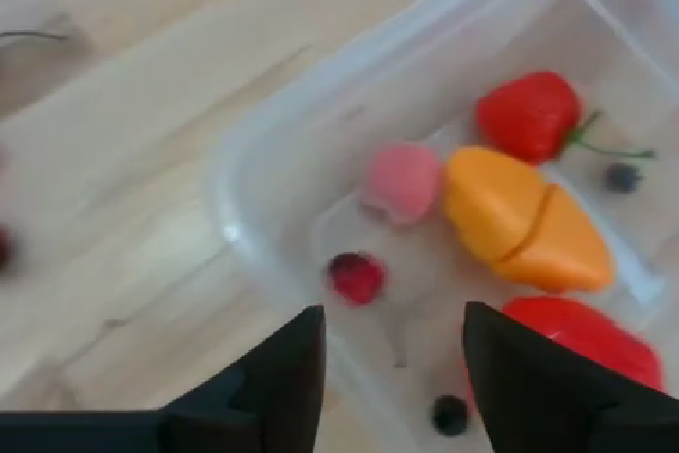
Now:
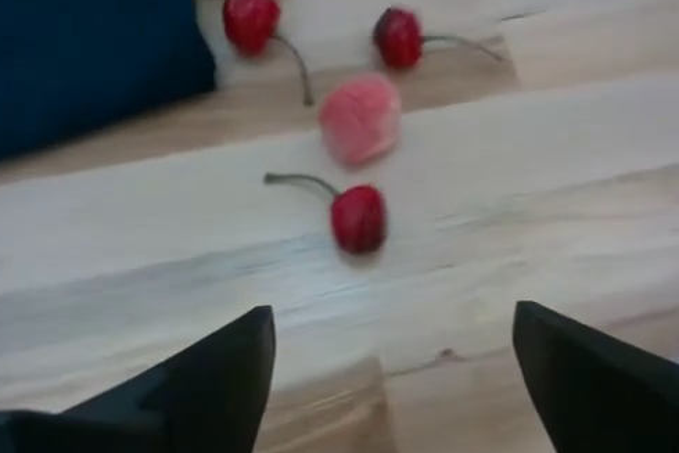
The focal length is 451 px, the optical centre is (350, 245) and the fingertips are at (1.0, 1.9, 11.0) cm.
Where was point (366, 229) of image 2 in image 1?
out of view
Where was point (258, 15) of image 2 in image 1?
out of view
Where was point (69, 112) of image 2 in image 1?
out of view
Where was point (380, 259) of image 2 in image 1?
[18, 269]
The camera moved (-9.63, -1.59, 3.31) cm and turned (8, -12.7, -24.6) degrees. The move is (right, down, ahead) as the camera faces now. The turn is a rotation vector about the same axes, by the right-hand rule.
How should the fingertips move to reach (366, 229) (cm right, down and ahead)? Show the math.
Same point in image 1: out of view, so can't triangulate
Depth by eye: about 15.1 cm
Right of the camera = (x - centre x) * depth / focal length = (366 - 350) * 15.1 / 451 = 0.5 cm
Down from the camera = (y - centre y) * depth / focal length = (229 - 245) * 15.1 / 451 = -0.5 cm
From the fingertips = (right, down, depth) - fingertips = (0.5, -0.5, 15.1) - (1.0, 1.9, 11.0) = (-0.5, -2.4, 4.1) cm
Between the fingers? no
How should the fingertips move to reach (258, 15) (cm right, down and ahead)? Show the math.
Same point in image 1: out of view, so can't triangulate
Depth by eye: about 17.4 cm
Right of the camera = (x - centre x) * depth / focal length = (258 - 350) * 17.4 / 451 = -3.5 cm
Down from the camera = (y - centre y) * depth / focal length = (15 - 245) * 17.4 / 451 = -8.9 cm
From the fingertips = (right, down, depth) - fingertips = (-3.5, -8.9, 17.4) - (1.0, 1.9, 11.0) = (-4.5, -10.8, 6.4) cm
Between the fingers? no
